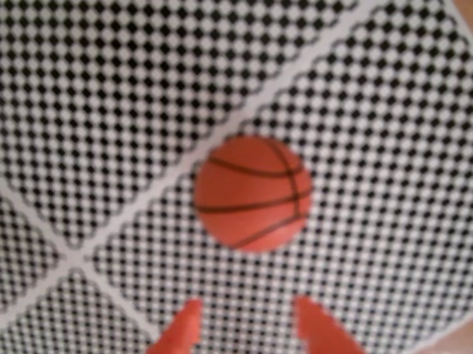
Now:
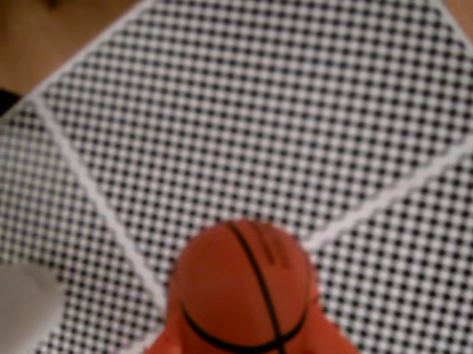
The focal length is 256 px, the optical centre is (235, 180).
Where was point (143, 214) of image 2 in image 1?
[4, 145]
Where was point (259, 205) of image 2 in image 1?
[133, 117]
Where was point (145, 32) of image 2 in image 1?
out of view
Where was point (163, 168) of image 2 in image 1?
[12, 86]
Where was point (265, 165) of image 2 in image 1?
[130, 66]
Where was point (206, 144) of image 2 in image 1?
[54, 46]
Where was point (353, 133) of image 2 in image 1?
[228, 11]
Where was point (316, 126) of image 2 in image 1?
[182, 5]
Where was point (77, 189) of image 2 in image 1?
out of view
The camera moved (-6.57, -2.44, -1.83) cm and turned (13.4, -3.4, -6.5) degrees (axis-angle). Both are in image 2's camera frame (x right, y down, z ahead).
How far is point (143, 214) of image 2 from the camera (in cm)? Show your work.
Same point in image 1: (4, 145)
Lens distortion: small
With the camera's turn undone = (4, 145) rotated by (-13.4, 3.4, 6.5) degrees = (35, 182)
Parallax in x = 35 - 143 = -108 px
Pixels from centre = 35 - 235 = -200 px
Depth = (focal length * move right - pixels from centre * move ahead) / parallax = (256 * (-6.57) - (-200) * (-1.83)) / (-108) = (-1681.92 - 366) / (-108) = -2047.92 / (-108) = 19.0 cm
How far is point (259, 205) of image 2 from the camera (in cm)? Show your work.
Same point in image 1: (133, 117)
Lens distortion: small
With the camera's turn undone = (133, 117) rotated by (-13.4, 3.4, 6.5) degrees = (157, 169)
Parallax in x = 157 - 259 = -102 px
Pixels from centre = 157 - 235 = -78 px
Depth = (focal length * move right - pixels from centre * move ahead) / parallax = (256 * (-6.57) - (-78) * (-1.83)) / (-102) = (-1681.92 - 142.74) / (-102) = -1824.66 / (-102) = 17.9 cm
